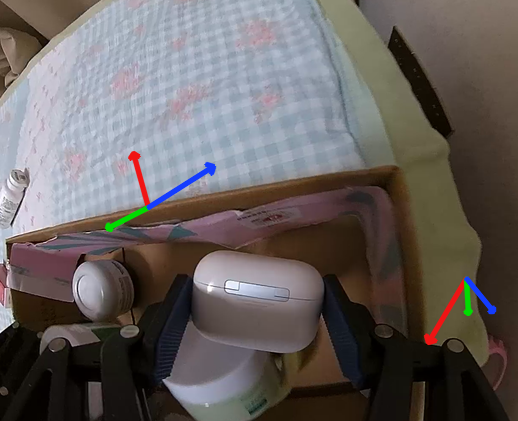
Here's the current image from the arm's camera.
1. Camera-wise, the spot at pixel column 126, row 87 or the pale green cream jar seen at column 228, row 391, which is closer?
the pale green cream jar seen at column 228, row 391
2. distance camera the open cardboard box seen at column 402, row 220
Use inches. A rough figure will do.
3 in
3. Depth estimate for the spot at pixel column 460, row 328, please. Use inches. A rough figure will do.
6 in
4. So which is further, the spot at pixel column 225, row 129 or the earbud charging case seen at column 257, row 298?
the spot at pixel column 225, row 129
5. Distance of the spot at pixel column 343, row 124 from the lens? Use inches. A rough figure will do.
7 in
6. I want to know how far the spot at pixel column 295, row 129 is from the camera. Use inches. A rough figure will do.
8 in
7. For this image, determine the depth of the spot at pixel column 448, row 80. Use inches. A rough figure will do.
11 in
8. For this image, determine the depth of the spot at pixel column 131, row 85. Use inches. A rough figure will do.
10 in
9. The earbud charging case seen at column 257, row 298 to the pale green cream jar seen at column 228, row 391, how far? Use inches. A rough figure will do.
2 in
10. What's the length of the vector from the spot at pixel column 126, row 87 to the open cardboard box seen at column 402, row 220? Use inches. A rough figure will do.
12 in
